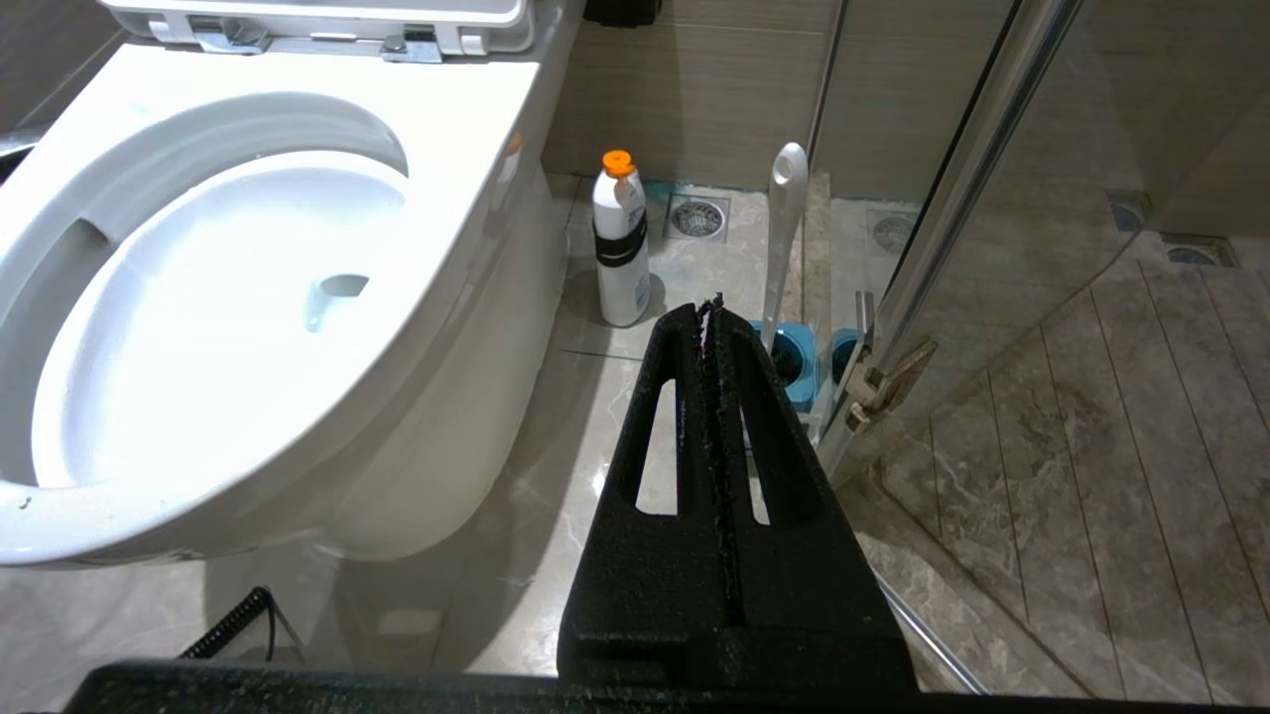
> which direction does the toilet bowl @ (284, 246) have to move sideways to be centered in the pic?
Right
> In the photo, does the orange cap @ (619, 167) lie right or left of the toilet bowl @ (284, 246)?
Right
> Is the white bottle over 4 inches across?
No
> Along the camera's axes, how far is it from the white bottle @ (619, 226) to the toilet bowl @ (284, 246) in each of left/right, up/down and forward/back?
Left 13.4 inches, then down 1.7 inches, then back 4.4 inches
